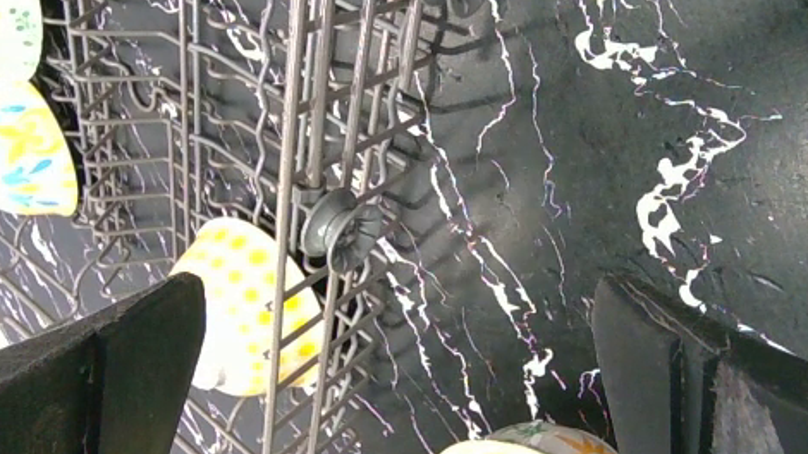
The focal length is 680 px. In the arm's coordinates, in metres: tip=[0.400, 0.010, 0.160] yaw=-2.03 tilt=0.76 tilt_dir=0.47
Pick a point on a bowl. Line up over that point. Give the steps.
Bowl: at (9, 157)
Spot straight below the gripper: (639, 117)
Gap right in the image ≈ -0.429 m
Gap up in the image ≈ -0.102 m
Image right, in the arm's axes = (cos(yaw), sin(yaw)) = (cos(-2.03), sin(-2.03)) = (-0.443, -0.896)
Image up, in the arm's axes = (-sin(yaw), cos(yaw)) = (0.896, -0.443)
Move = gap right · image right + gap up · image up = -0.429 · (-0.443, -0.896) + (-0.102) · (0.896, -0.443) = (0.099, 0.430) m
Goal = tip + move = (0.400, 0.010) + (0.099, 0.430) = (0.499, 0.440) m
Distance to move = √(0.099² + 0.430²) = 0.441 m
Lined up before moving (within 0.02 m)? 0.441 ≥ 0.02, so no
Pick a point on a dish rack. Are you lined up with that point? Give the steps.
Dish rack: at (238, 47)
Spot straight below the gripper: (639, 117)
Gap right in the image ≈ -0.225 m
Gap up in the image ≈ -0.004 m
Image right, in the arm's axes = (cos(yaw), sin(yaw)) = (cos(-2.03), sin(-2.03)) = (-0.443, -0.896)
Image up, in the arm's axes = (-sin(yaw), cos(yaw)) = (0.896, -0.443)
Move = gap right · image right + gap up · image up = -0.225 · (-0.443, -0.896) + (-0.004) · (0.896, -0.443) = (0.096, 0.203) m
Goal = tip + move = (0.400, 0.010) + (0.096, 0.203) = (0.496, 0.213) m
Distance to move = √(0.096² + 0.203²) = 0.225 m
Lined up (within 0.02 m)? 0.225 ≥ 0.02, so no
